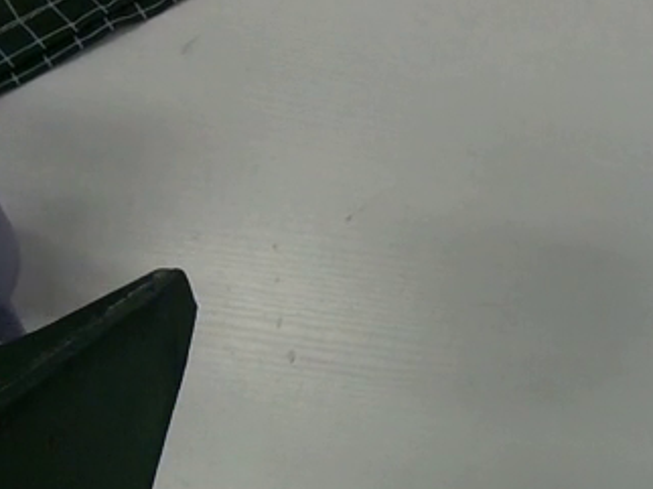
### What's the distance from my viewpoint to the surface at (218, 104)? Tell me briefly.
Its depth is about 39.0 centimeters.

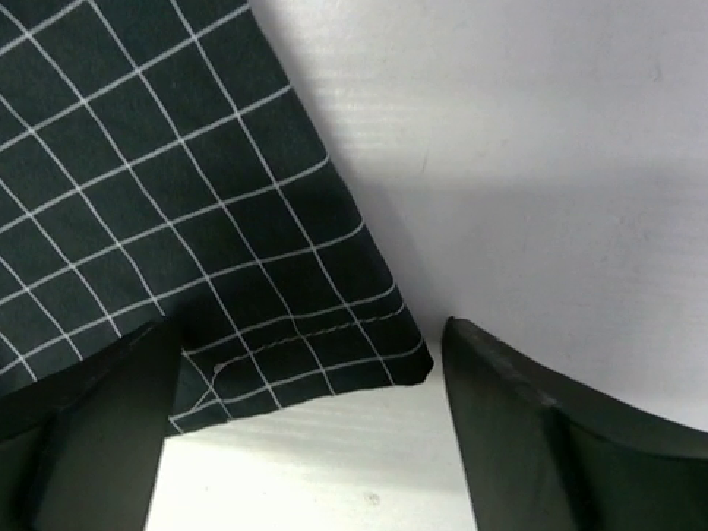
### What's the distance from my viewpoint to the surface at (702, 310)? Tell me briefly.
Its depth is about 14.1 centimeters.

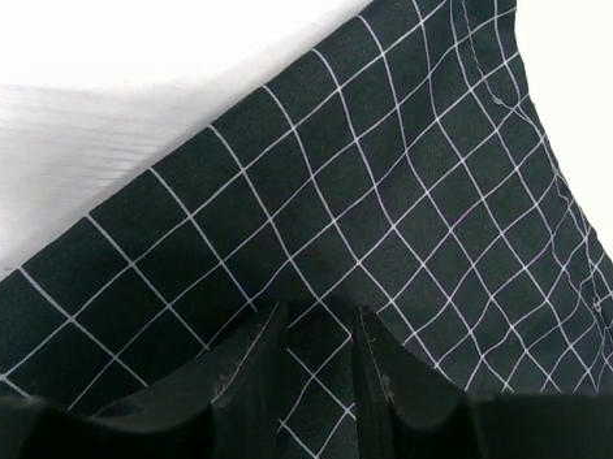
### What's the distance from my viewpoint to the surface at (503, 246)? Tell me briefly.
Its depth is about 18.3 centimeters.

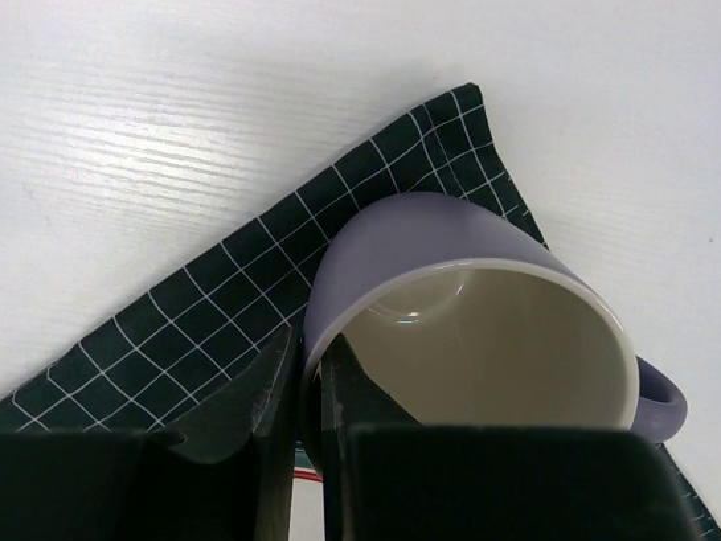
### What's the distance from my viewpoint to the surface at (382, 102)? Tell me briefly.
Its depth is about 20.7 centimeters.

